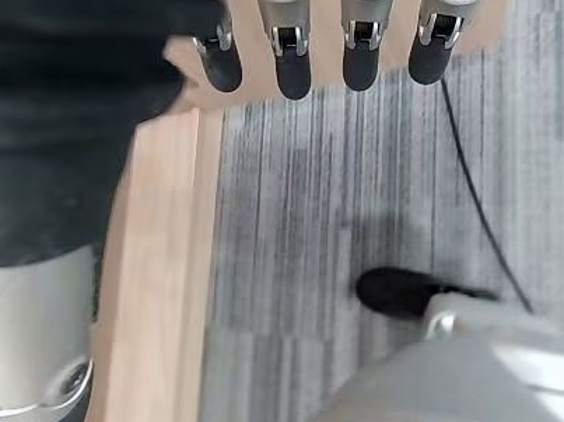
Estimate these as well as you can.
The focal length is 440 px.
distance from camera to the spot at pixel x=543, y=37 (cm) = 55
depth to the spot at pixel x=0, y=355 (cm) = 7
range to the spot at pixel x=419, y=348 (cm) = 25
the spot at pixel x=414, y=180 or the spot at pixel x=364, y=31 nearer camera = spot at pixel x=364, y=31
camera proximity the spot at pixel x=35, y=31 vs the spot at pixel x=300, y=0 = spot at pixel x=35, y=31
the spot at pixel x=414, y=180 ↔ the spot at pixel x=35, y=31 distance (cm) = 58
